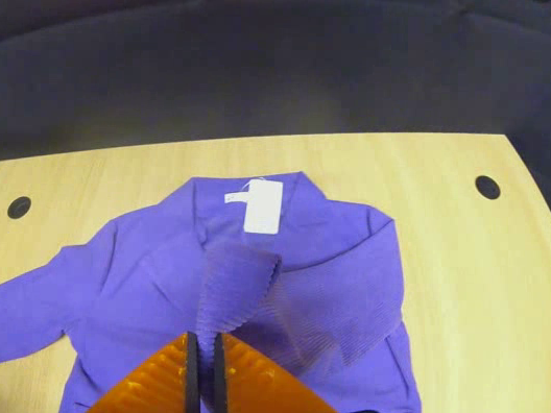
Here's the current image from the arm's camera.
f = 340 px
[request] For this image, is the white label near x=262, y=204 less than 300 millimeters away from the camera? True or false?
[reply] False.
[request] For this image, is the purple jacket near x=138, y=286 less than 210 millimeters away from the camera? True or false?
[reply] False.
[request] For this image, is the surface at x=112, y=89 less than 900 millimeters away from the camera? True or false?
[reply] True.
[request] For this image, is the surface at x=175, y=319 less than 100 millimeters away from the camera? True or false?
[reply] False.
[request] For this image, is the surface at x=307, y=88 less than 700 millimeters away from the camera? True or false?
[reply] True.
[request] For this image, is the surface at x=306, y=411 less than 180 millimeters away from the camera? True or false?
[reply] True.
